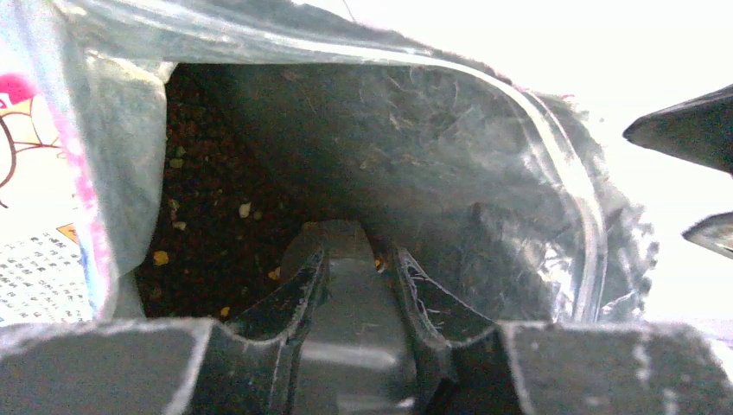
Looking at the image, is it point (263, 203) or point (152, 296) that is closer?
point (152, 296)

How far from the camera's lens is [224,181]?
0.823 feet

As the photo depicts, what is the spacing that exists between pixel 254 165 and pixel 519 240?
7.27 inches

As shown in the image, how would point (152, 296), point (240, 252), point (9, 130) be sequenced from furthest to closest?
point (240, 252), point (152, 296), point (9, 130)

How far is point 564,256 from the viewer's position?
0.488 ft

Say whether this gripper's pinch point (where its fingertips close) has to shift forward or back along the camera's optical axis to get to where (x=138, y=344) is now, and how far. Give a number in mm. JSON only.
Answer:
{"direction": "back", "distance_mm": 117}

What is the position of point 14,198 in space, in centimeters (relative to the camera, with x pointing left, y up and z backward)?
(13.0, 0.4, -13.5)

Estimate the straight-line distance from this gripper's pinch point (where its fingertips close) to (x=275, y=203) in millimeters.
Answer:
150

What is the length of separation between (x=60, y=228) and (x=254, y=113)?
12.1cm

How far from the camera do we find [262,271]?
275 millimetres

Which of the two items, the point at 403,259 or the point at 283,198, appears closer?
the point at 403,259

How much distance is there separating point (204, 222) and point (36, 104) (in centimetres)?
13.5

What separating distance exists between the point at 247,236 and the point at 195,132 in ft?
0.263

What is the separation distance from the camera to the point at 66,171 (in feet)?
0.430

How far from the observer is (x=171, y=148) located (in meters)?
0.221

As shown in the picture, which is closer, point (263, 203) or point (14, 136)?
point (14, 136)

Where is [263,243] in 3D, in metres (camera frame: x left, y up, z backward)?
(0.079, -0.026, -0.276)

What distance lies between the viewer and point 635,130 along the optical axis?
194mm

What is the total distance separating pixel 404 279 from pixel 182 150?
0.181 m

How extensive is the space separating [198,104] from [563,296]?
0.740ft

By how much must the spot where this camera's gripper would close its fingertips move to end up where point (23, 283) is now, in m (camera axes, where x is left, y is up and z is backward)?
(0.142, -0.014, -0.005)

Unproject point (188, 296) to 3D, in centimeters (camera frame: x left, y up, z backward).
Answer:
(11.8, -5.8, -24.1)

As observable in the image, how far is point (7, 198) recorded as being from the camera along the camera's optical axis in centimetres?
13.5

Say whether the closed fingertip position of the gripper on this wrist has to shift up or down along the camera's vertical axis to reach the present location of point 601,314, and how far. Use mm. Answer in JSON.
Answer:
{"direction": "down", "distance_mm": 24}

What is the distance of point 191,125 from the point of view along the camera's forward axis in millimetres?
227

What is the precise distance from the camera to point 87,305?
0.160 meters

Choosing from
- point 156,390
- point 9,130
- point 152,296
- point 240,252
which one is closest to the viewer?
point 156,390
